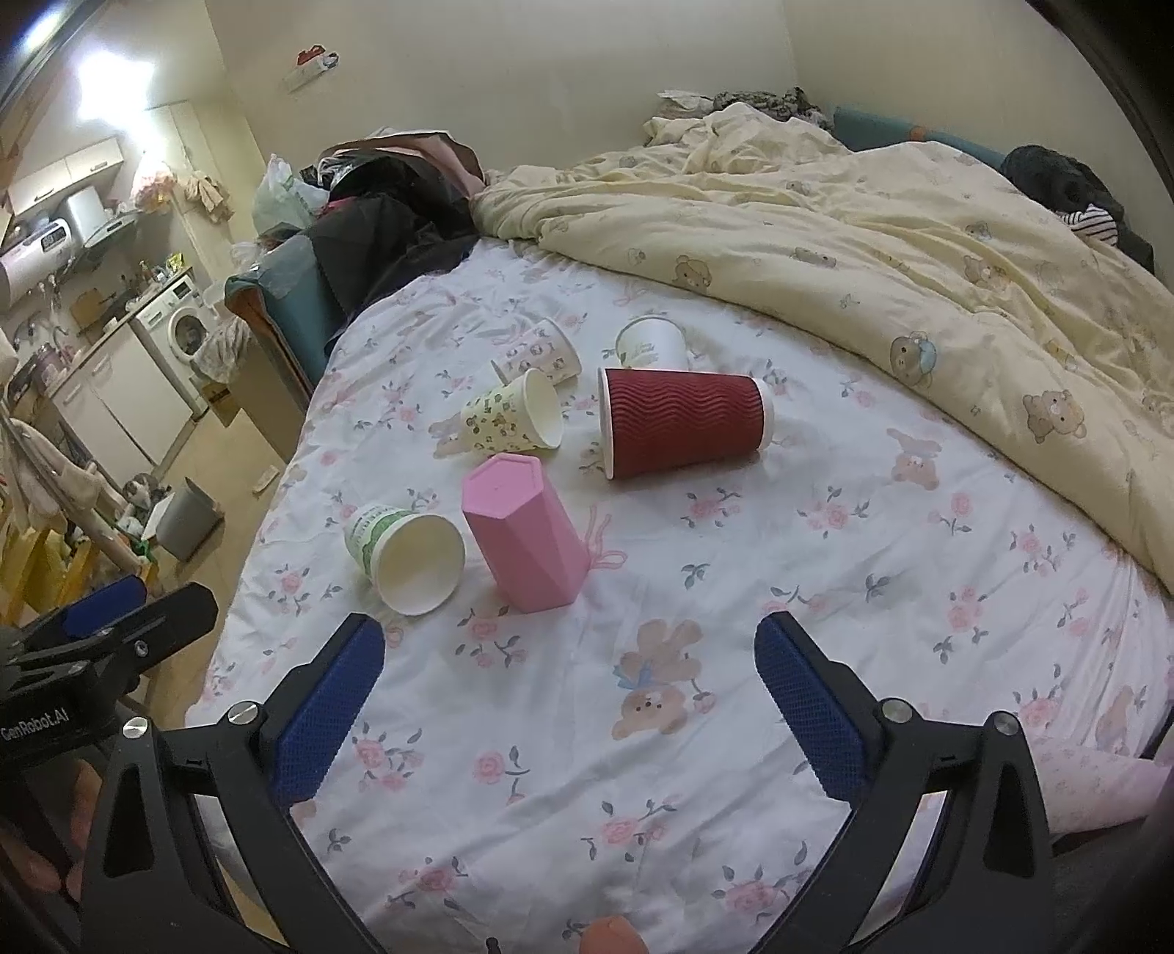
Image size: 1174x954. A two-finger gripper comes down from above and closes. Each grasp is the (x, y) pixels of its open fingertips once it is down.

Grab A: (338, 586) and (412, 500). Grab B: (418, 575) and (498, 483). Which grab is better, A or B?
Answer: A

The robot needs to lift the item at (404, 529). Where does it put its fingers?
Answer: [[343, 587], [425, 504]]

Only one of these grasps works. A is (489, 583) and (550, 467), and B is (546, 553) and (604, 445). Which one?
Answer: A

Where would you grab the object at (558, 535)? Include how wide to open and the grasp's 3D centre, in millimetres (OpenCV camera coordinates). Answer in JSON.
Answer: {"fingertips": [[461, 548], [578, 501]], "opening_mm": 76, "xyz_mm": [-29, 22, 268]}

